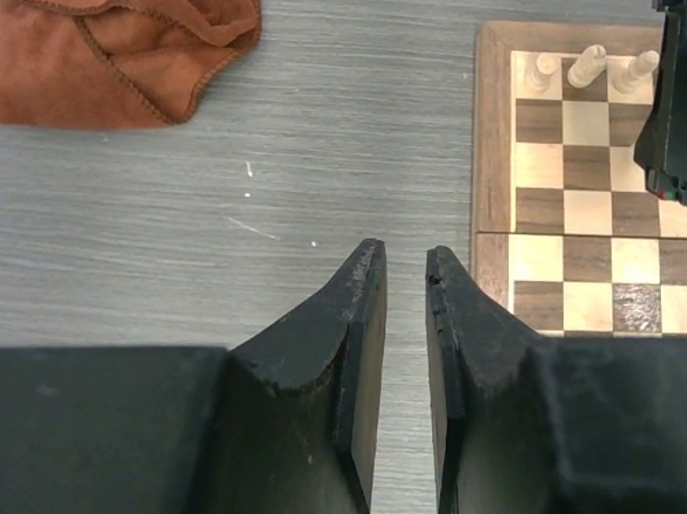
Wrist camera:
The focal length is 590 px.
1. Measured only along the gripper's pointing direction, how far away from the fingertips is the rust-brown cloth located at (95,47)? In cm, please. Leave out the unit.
22.4
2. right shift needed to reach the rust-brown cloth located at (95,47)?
No
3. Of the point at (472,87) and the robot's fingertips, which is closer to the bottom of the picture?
The robot's fingertips
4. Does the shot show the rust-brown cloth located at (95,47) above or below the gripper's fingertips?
Above
